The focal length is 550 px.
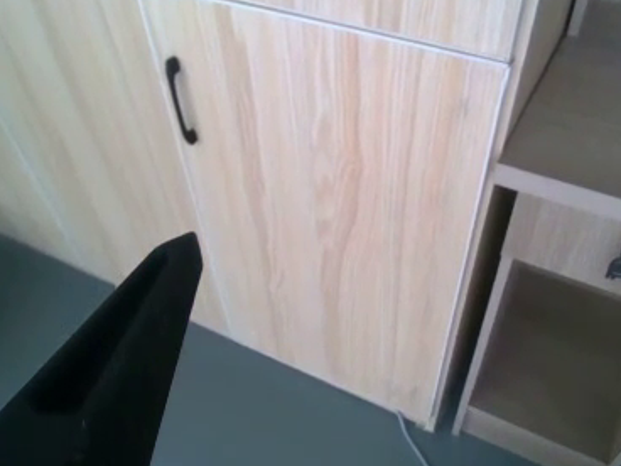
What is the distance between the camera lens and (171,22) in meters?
0.692

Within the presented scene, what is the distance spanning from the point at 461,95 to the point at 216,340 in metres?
0.890

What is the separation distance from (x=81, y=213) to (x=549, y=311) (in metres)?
0.987

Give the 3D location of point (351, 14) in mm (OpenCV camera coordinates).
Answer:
(44, -218, 568)

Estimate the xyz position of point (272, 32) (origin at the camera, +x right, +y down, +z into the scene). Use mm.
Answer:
(-39, -218, 629)

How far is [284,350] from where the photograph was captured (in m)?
1.114

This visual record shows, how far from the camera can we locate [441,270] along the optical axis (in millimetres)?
740

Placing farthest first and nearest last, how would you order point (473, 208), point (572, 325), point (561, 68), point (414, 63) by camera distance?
point (572, 325), point (561, 68), point (473, 208), point (414, 63)

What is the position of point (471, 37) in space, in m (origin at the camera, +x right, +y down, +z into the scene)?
(0.154, -0.183, 0.523)

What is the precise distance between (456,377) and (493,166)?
0.517m

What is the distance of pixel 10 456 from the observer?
0.247 feet

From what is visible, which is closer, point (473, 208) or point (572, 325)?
point (473, 208)

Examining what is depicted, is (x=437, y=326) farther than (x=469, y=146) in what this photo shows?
Yes

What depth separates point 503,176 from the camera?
0.597 m

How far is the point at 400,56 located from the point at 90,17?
432 mm

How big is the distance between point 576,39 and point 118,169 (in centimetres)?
74.3

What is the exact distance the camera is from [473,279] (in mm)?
744

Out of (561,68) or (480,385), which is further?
(480,385)

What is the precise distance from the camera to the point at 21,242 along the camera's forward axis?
1.406 meters

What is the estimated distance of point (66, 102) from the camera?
910mm

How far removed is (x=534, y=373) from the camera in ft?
3.399

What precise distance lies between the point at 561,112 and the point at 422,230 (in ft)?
0.722

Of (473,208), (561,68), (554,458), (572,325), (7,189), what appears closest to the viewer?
(473,208)
